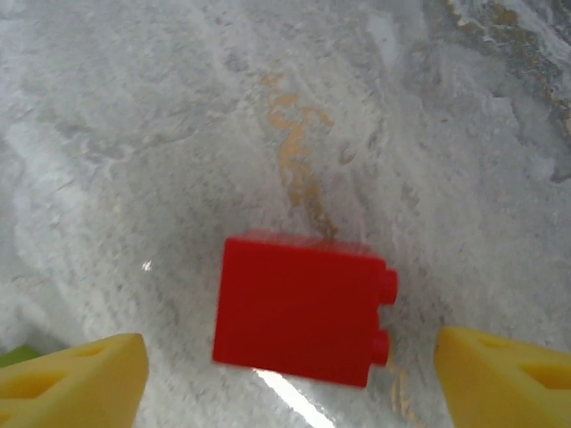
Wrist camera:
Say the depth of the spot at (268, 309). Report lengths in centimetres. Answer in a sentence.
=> It's about 8.3 centimetres away.
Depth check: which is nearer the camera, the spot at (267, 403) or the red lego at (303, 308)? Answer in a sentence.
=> The red lego at (303, 308) is closer.
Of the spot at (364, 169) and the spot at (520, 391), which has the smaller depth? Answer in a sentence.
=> The closer one is the spot at (520, 391).
